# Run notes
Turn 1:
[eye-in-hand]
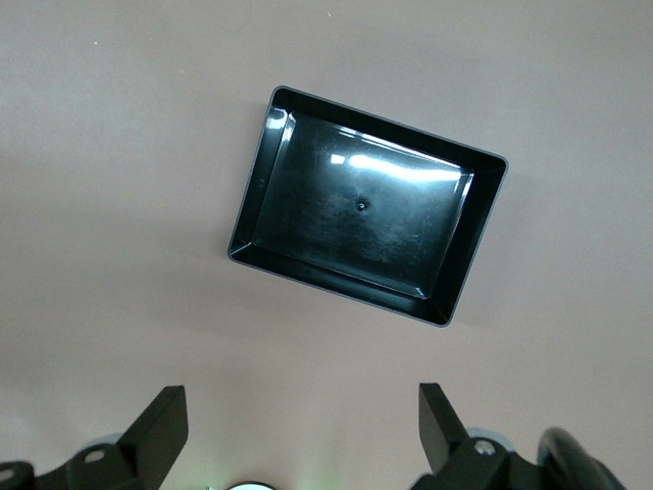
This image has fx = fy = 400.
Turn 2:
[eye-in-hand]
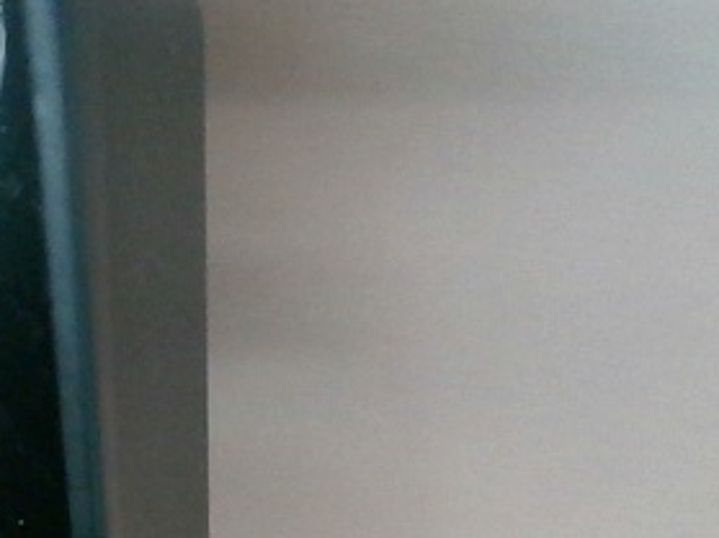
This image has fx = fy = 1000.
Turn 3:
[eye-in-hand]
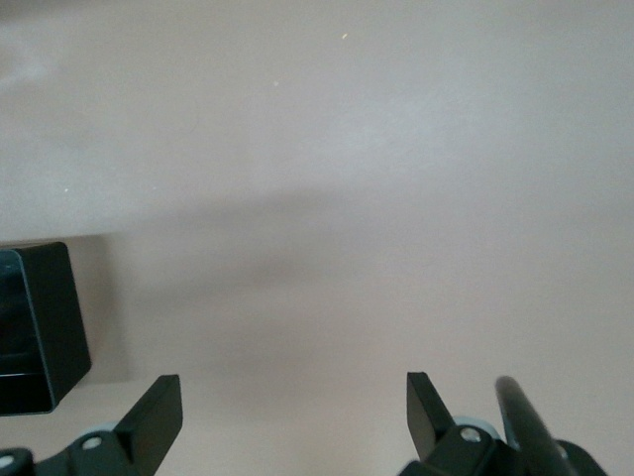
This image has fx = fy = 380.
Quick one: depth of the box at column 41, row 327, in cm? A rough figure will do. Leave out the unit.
52

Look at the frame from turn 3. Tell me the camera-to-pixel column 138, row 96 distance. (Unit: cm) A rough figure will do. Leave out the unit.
56

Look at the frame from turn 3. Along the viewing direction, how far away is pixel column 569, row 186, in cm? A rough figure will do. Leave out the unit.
56

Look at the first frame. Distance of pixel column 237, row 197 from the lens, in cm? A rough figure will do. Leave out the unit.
63

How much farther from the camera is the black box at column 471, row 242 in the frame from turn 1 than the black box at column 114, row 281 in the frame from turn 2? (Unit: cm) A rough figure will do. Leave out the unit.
44

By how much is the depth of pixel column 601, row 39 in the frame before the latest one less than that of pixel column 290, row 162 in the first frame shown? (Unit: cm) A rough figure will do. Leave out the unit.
32

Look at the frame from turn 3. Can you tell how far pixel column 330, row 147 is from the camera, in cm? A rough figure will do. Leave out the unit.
56

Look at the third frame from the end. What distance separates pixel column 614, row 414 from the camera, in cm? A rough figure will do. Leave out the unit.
66

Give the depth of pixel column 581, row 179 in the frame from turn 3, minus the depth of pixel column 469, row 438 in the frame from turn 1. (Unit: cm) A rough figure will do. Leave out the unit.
45

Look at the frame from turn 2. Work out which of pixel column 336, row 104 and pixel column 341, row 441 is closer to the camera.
pixel column 336, row 104

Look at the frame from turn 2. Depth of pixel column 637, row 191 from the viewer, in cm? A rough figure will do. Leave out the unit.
31

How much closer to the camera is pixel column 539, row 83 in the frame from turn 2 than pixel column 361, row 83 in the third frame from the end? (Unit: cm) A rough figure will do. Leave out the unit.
30

